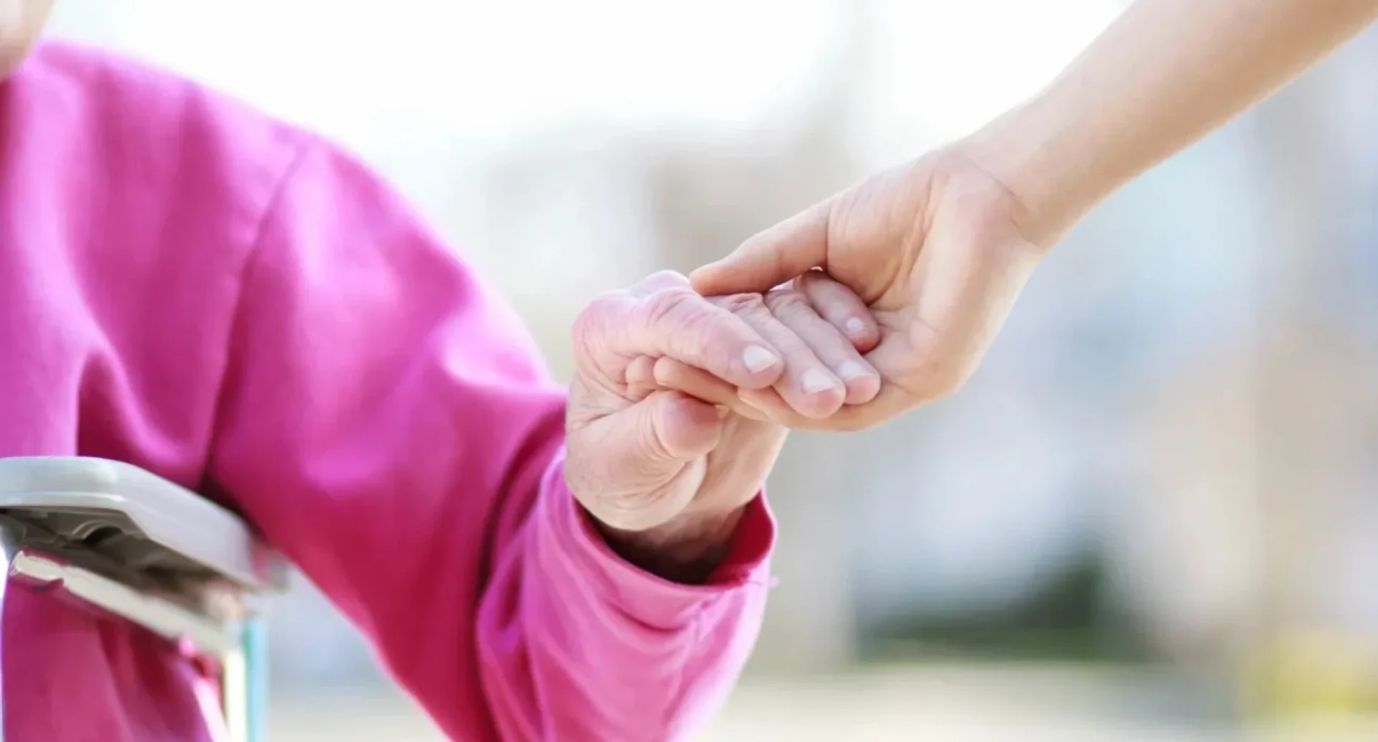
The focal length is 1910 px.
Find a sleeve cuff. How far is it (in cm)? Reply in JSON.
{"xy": [638, 580], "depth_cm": 79.1}
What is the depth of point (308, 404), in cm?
88.3
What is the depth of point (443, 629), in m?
0.878
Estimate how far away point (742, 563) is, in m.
0.813
